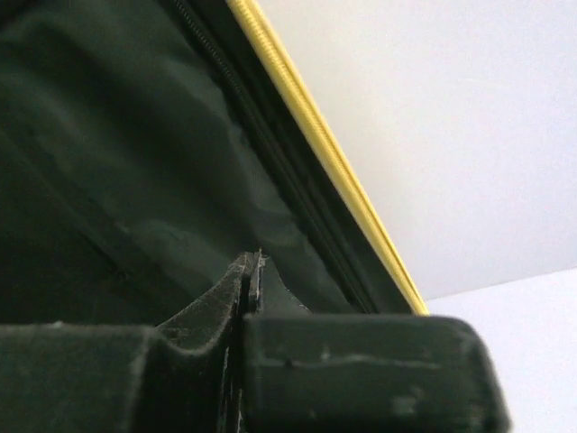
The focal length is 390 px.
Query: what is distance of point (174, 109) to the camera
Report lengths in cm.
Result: 20.0 centimeters
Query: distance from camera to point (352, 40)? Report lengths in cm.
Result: 29.9 centimeters
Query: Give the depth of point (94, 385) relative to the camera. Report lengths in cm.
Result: 3.0 centimeters
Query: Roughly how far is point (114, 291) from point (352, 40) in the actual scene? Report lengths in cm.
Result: 25.3 centimeters
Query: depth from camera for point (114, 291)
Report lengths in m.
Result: 0.262 meters
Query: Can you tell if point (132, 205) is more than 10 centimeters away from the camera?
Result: yes
